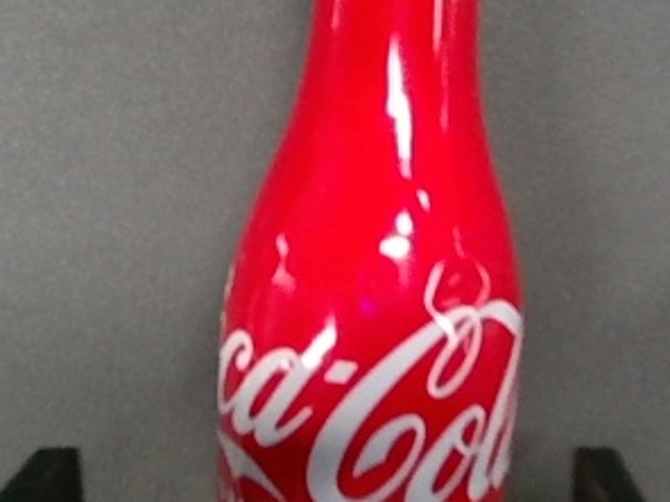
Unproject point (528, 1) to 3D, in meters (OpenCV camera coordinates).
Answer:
(0.038, -0.049, 0.167)

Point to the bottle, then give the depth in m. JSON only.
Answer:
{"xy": [374, 306], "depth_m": 0.130}

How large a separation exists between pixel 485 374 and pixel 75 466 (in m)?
0.068

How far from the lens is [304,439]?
5.25 inches

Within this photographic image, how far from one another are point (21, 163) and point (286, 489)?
0.291ft

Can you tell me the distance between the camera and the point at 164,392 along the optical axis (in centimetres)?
18.7

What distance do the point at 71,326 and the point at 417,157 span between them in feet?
0.296

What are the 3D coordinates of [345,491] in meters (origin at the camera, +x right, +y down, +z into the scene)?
(0.002, 0.036, 0.134)

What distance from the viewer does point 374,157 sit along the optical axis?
13.3 cm

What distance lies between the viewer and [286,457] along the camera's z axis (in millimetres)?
135

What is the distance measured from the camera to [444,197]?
0.133 meters

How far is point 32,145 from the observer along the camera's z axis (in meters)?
0.178

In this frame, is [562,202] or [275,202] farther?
[562,202]

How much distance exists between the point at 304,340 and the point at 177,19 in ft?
0.250

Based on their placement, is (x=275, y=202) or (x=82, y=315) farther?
(x=82, y=315)

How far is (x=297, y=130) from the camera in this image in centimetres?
14.2

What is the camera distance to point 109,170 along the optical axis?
0.178m
